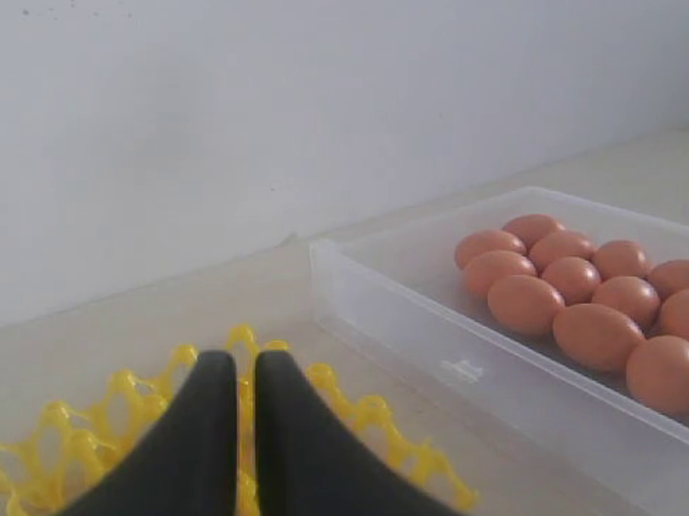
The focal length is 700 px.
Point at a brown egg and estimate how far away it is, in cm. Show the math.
Position in the image: (601, 324)
Opposite edges: (562, 310), (626, 358)
Size in the image = √((626 − 562)² + (358 − 310)²) = 80 px
Actual size ≈ 3.9 cm
Depth = focal length × actual size / size in the image = 700 × 3.9 / 80 = 34.1 cm
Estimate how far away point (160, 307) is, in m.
0.537
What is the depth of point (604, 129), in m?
0.799
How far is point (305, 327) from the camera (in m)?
0.481
